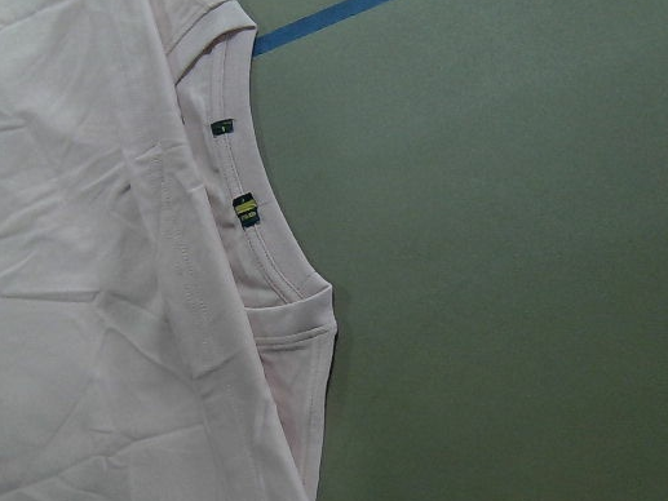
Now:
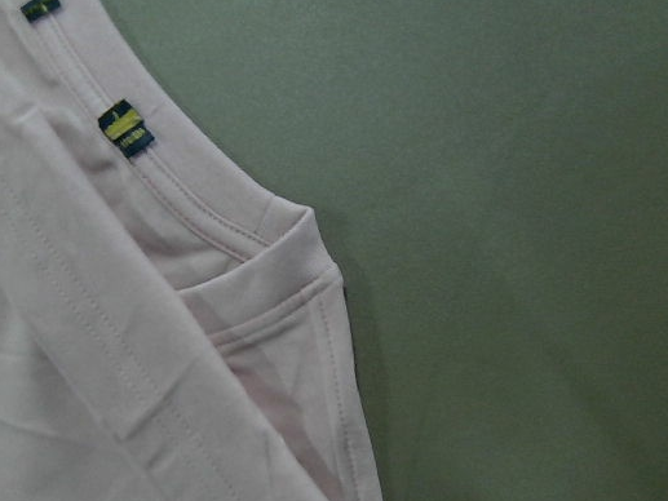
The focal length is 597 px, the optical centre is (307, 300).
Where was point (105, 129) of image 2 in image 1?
[235, 206]
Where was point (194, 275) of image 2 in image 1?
[258, 301]
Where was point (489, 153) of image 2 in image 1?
[442, 285]
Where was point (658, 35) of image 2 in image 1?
[567, 246]
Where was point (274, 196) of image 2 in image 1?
[314, 272]
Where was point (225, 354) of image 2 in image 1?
[260, 351]
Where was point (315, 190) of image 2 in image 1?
[339, 276]
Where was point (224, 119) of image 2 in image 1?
[300, 219]
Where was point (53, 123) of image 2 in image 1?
[209, 194]
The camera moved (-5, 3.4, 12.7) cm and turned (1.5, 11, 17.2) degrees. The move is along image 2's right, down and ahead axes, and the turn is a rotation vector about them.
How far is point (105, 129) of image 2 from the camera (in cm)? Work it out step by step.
Match in image 1: (235, 206)
Lens distortion: small
Corrected for the turn = (235, 206) rotated by (-1.5, -11, -17.2) degrees = (93, 262)
Disparity in y = 262 − 129 = 133 px
Pixels from centre = 262 − 300 = -38 px
Depth = (focal length × move down − pixels from centre × move ahead) ÷ disparity = (597 × 3.4 − (-38) × 12.7) ÷ 133 = (2029.8 − (-482.6)) ÷ 133 = 2512.4 ÷ 133 = 18.9 cm
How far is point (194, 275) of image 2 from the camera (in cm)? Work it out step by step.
Match in image 1: (258, 301)
Lens distortion: small
Corrected for the turn = (258, 301) rotated by (-1.5, -11, -17.2) degrees = (146, 349)
Disparity in y = 349 − 275 = 74 px
Pixels from centre = 349 − 300 = 49 px
Depth = (focal length × move down − pixels from centre × move ahead) ÷ disparity = (597 × 3.4 − 49 × 12.7) ÷ 74 = (2029.8 − 622.3) ÷ 74 = 1407.5 ÷ 74 = 19.0 cm
